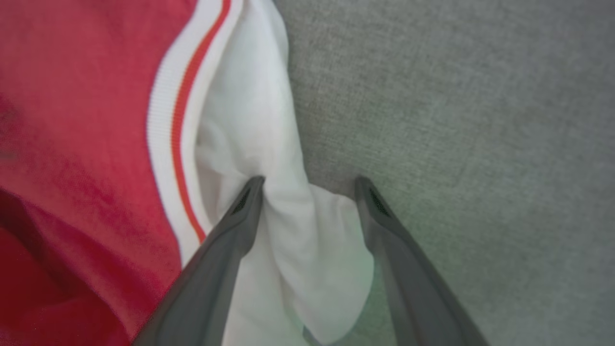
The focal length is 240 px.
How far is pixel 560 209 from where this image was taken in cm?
8.2

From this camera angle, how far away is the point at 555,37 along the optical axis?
0.230ft

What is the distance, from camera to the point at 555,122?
76 mm

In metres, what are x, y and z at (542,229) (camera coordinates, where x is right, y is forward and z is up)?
(0.091, 0.086, -0.023)

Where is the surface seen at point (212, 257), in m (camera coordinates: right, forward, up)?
(-0.028, 0.070, -0.026)

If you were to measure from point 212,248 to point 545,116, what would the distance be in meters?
0.119

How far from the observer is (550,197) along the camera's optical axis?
0.268 feet

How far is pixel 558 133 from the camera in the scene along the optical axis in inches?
2.99

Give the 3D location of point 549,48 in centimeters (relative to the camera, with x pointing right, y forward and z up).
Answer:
(7.9, 7.2, 4.0)

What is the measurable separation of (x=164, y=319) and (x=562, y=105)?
0.133 meters

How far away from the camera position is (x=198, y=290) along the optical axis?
0.201ft

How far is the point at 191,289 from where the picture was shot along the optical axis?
0.061 metres

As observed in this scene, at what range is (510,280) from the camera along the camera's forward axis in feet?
0.309

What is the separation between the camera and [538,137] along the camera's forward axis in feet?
0.257

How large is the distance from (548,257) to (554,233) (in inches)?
0.45
